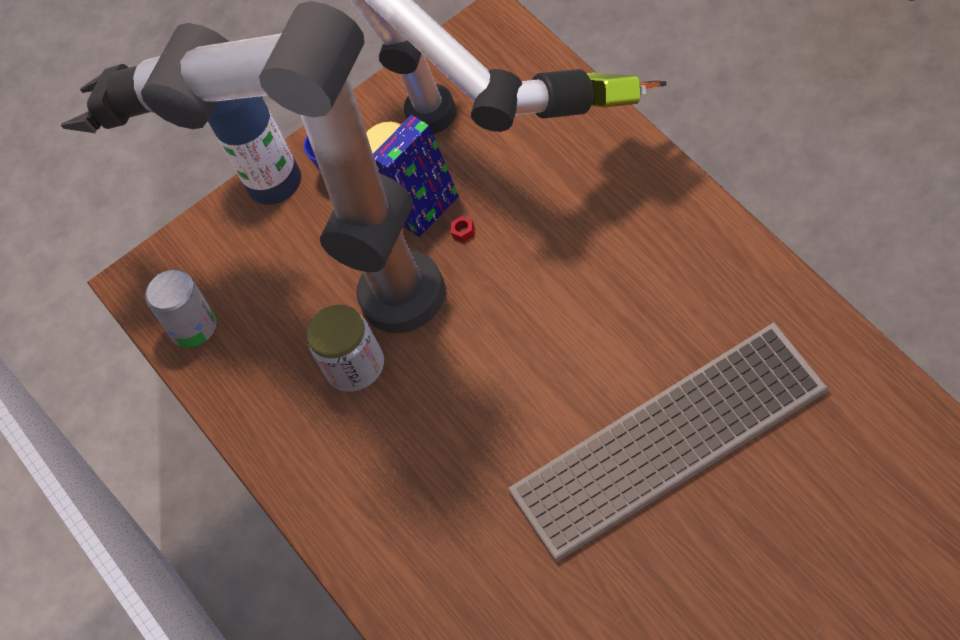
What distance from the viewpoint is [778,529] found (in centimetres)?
275.0

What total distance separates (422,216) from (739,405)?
0.580m

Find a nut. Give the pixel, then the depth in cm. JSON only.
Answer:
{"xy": [460, 224], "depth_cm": 312.3}

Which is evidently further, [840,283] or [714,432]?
[840,283]

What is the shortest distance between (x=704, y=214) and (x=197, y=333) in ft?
2.505

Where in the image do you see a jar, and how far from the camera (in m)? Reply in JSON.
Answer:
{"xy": [344, 348], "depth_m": 2.933}

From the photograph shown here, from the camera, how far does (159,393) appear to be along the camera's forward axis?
13.348ft

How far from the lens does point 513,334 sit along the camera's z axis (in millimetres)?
3008

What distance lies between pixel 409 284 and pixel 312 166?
1.142ft

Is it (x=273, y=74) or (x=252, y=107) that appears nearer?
(x=273, y=74)

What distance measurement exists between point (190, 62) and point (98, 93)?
0.617ft

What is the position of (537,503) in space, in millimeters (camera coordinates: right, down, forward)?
(78, 248, 2839)

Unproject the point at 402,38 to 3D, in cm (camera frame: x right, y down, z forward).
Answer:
(-11.3, -41.2, 307.7)

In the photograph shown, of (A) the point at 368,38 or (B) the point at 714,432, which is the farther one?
(A) the point at 368,38

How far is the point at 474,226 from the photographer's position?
3.123m

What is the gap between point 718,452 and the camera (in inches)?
110.82

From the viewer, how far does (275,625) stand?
3741 millimetres

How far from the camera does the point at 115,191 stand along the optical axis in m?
4.367

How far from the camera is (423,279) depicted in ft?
10.016
